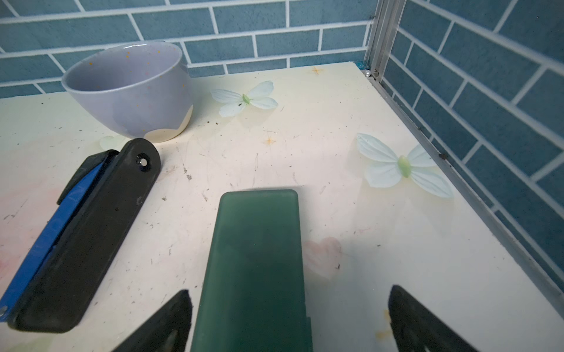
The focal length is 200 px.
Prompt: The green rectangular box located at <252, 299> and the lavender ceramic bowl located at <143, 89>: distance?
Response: 0.205 m.

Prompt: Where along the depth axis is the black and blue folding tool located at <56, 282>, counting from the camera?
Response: 0.131 m.

